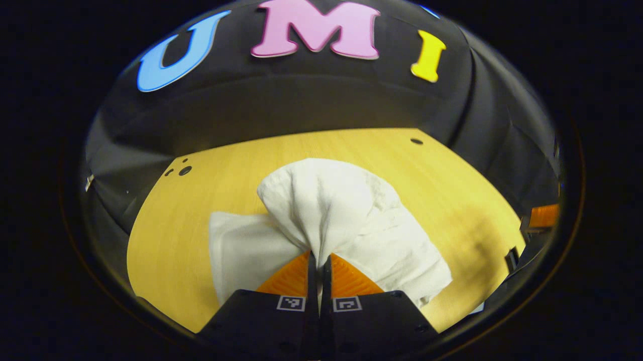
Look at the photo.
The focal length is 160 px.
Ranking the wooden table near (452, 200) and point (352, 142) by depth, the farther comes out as point (352, 142).
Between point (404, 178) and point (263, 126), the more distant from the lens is point (263, 126).
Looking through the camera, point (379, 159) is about 437mm away.
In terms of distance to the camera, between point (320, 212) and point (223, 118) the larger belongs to point (223, 118).
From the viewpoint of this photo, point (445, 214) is 287mm away.
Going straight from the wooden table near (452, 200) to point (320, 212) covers 388mm.
